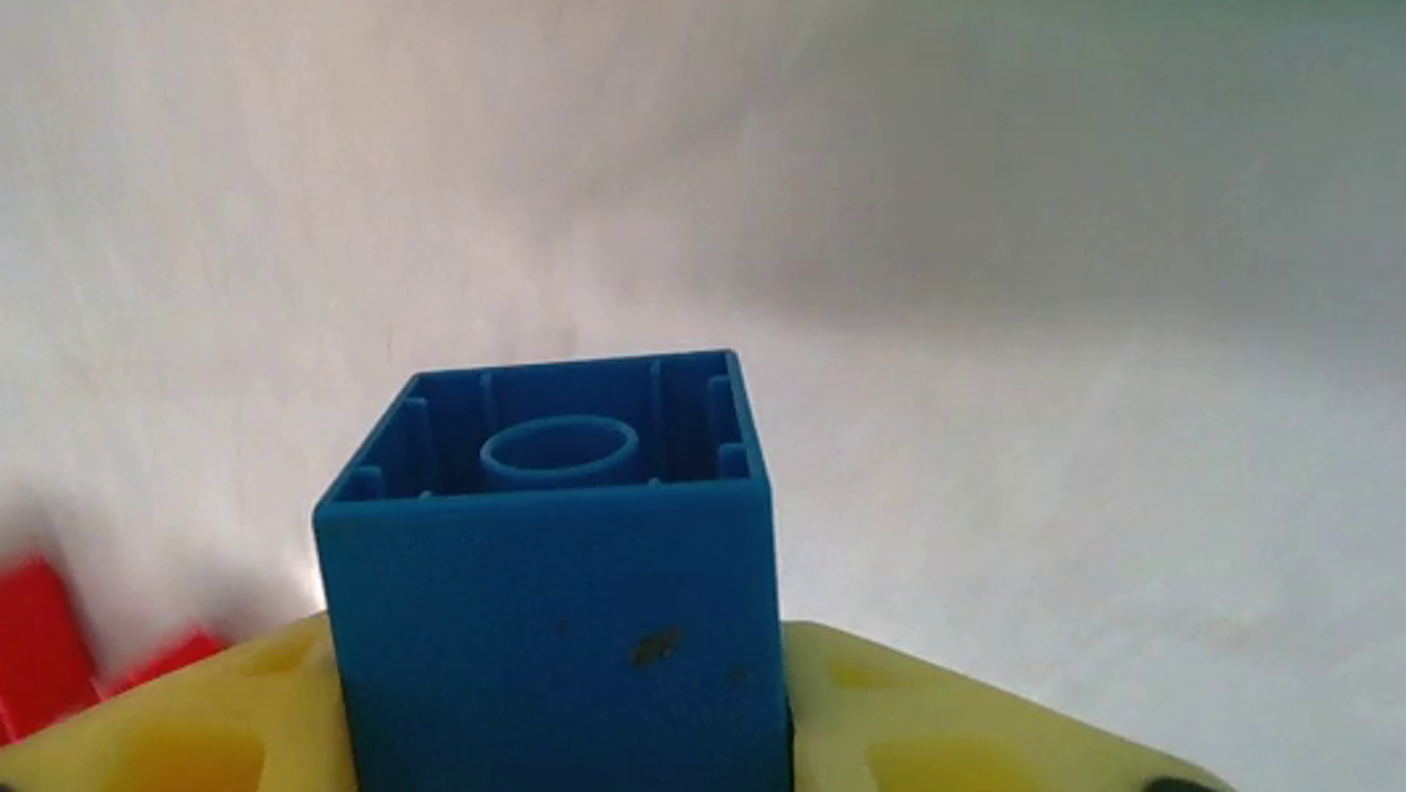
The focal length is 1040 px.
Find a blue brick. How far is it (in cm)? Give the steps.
Position in the image: (547, 537)
Opposite edges: (338, 662), (777, 629)
Size in pixels = √((777 - 338)² + (662 - 629)²) = 440 px
True size ≈ 2.9 cm
Depth = focal length × true size / size in pixels = 1040 × 2.9 / 440 = 6.9 cm
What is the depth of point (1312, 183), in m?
0.13
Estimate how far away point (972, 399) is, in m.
0.15
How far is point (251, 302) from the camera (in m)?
0.18
